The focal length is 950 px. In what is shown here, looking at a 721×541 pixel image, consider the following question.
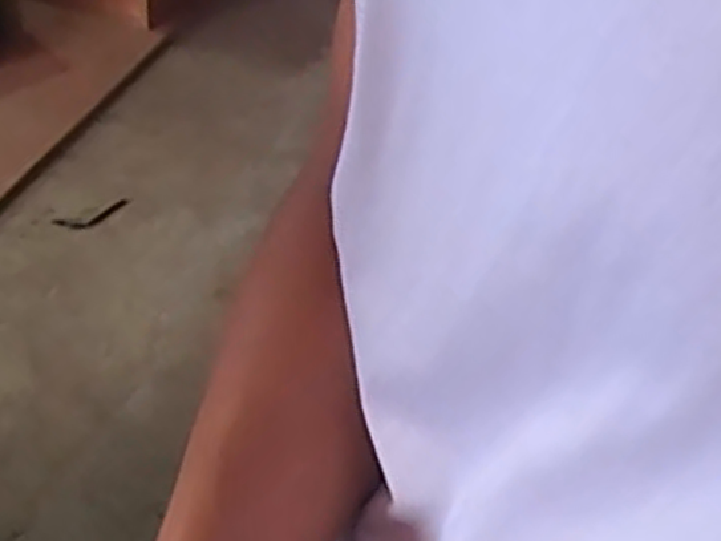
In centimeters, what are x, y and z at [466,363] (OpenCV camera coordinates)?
(3.0, 2.8, 28.1)

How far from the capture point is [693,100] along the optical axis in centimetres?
19.8

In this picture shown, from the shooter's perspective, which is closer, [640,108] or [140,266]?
[640,108]

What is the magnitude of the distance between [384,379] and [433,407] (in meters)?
0.023

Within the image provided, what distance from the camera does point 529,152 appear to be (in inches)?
9.28

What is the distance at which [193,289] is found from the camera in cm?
188.6

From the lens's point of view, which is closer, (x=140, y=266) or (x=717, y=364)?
(x=717, y=364)

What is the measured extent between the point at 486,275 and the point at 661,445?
2.46 inches

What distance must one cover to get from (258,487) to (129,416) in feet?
4.638

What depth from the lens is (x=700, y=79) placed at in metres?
0.196

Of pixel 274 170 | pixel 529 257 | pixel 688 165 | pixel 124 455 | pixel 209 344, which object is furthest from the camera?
pixel 274 170

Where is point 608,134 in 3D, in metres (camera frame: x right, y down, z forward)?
(0.052, -0.029, 0.215)

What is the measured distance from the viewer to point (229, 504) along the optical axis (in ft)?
0.988

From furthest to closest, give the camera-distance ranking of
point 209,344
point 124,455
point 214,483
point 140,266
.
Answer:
1. point 140,266
2. point 209,344
3. point 124,455
4. point 214,483

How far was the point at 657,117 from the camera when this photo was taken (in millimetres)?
205

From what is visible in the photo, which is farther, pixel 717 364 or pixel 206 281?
pixel 206 281

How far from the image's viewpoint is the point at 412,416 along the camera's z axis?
31.1 centimetres

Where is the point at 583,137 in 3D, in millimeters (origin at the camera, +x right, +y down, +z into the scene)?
(48, -29, 221)

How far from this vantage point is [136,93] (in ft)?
7.831

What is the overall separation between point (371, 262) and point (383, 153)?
36 millimetres

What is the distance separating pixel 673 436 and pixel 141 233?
1.897 metres

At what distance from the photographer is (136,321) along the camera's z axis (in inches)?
72.89

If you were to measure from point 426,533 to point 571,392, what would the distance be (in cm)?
9.3
